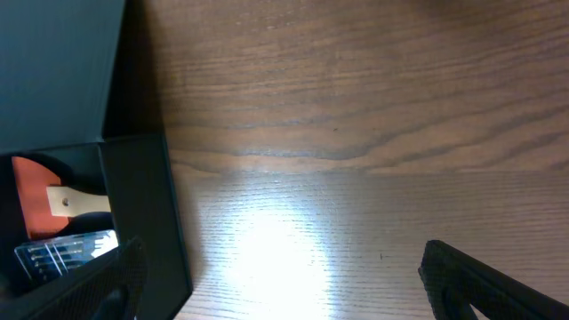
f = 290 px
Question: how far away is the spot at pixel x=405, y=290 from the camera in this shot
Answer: Its depth is about 27.1 cm.

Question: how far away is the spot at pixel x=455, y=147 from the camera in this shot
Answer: Its depth is about 24.2 cm.

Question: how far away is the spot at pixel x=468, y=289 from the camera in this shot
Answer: Its depth is about 7.3 cm.

